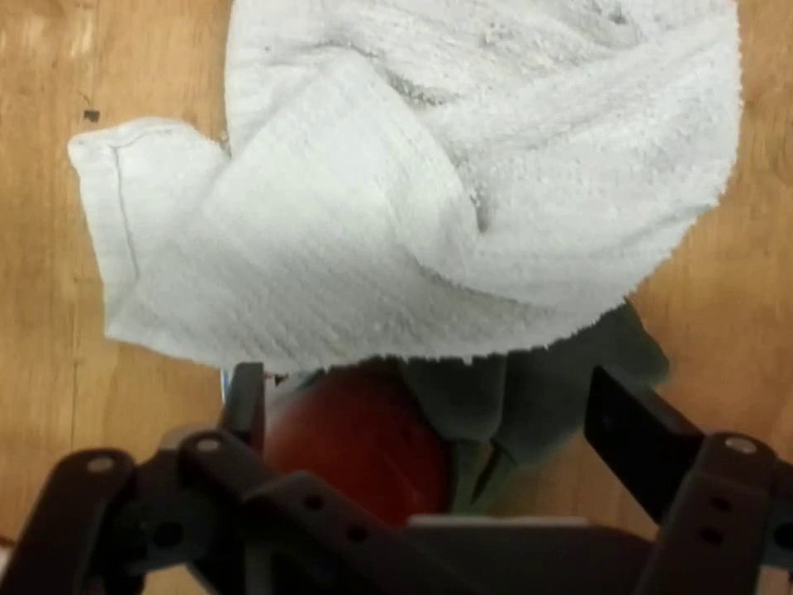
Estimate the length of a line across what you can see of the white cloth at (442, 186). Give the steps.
Real size ~ 21.6 cm
Edges: (80, 186), (724, 186)
Size in pixels = 724 - 80 = 644 px
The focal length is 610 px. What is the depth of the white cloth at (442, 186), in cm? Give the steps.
Depth = focal length * real size / size in pixels = 610 * 21.6 / 644 = 20.5 cm
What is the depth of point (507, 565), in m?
0.087
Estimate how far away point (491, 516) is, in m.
0.246
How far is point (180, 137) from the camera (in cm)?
22.4
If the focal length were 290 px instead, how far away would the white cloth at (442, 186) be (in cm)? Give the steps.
Depth = focal length * real size / size in pixels = 290 * 21.6 / 644 = 9.7 cm
